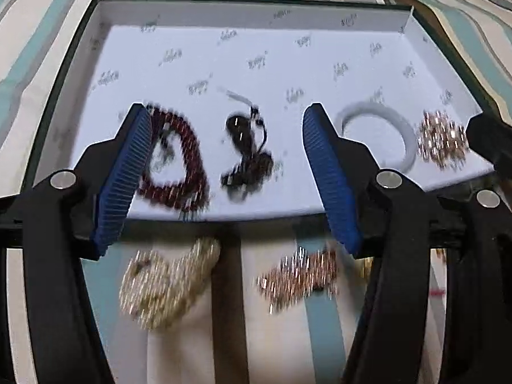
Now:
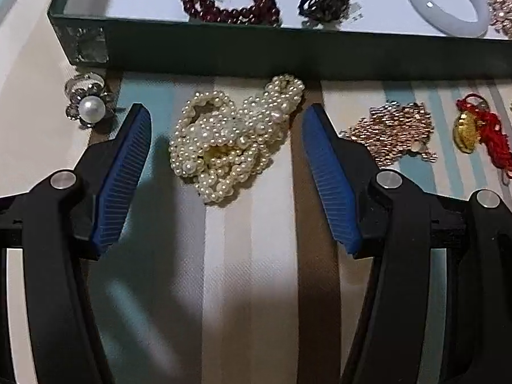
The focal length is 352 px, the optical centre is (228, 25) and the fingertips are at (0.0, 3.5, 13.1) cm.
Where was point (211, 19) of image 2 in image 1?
[147, 194]
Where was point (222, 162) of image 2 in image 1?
[156, 307]
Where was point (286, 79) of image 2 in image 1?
[207, 243]
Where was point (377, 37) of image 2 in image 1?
[284, 218]
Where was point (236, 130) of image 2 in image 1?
[164, 287]
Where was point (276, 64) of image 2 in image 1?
[197, 234]
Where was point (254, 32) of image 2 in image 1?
[180, 221]
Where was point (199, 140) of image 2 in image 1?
[139, 292]
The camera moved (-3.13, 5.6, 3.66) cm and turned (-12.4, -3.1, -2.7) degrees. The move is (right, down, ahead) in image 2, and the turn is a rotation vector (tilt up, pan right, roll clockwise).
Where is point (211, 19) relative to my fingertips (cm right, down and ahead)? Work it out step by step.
Match in image 1: (147, 194)
Lens distortion: too large to triangulate
Depth ~ 16.6 cm
Right of the camera = (x - centre x) * depth / focal length = (211 - 228) * 16.6 / 352 = -0.8 cm
Down from the camera = (y - centre y) * depth / focal length = (19 - 25) * 16.6 / 352 = -0.3 cm
Offset = (right, down, depth) - fingertips = (-0.8, -0.3, 16.6) - (0.0, 3.5, 13.1) = (-0.8, -3.8, 3.5) cm
Between the fingers? no
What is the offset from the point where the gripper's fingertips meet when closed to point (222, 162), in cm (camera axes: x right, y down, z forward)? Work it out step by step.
Match in image 1: (156, 307)
Lens distortion: too large to triangulate
Depth ~ 12.1 cm
Right of the camera ~ -0.2 cm
Down from the camera ~ 5.0 cm
Offset = (right, down, depth) - fingertips = (-0.2, 5.0, 12.1) - (0.0, 3.5, 13.1) = (-0.2, 1.5, -1.0) cm
Between the fingers? maybe
